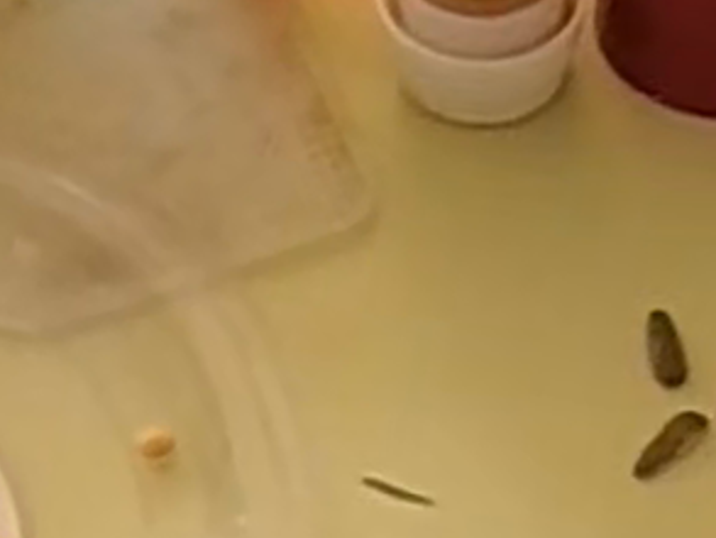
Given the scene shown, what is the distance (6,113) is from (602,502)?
0.622 feet

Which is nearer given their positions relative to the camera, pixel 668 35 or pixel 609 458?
pixel 609 458

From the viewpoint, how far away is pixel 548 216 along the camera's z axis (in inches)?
17.41

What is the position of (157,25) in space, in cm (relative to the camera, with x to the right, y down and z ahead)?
(-5.5, -6.7, 48.7)

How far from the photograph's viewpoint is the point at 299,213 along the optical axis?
0.441 m

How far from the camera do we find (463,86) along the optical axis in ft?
1.471

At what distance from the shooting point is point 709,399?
40.5 centimetres

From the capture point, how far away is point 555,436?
40.5cm

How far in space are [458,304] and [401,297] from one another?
14 mm

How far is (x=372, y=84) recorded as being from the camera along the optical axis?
468 mm

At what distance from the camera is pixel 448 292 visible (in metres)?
0.428

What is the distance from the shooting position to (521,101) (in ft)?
1.480

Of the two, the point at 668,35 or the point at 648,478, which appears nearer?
the point at 648,478

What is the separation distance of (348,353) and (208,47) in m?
0.110

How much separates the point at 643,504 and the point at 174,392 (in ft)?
0.357

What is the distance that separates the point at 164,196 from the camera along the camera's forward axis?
446 millimetres

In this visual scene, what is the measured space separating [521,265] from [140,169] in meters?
0.100

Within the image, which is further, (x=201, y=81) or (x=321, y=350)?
(x=201, y=81)

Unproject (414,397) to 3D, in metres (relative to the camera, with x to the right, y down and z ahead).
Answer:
(0.013, 0.029, 0.410)

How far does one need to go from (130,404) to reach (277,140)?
0.084 metres

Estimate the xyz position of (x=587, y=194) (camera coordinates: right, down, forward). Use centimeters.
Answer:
(5.8, -1.9, 44.6)
